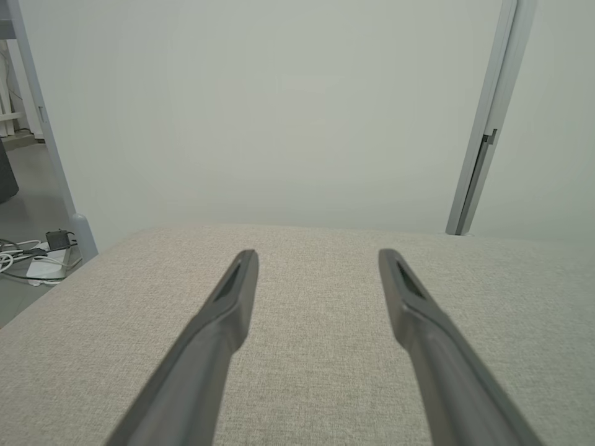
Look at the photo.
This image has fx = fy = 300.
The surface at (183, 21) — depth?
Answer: 625 millimetres
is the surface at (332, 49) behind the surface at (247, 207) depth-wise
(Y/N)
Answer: N
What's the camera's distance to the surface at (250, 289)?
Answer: 94 millimetres
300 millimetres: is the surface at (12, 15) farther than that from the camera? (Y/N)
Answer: Y
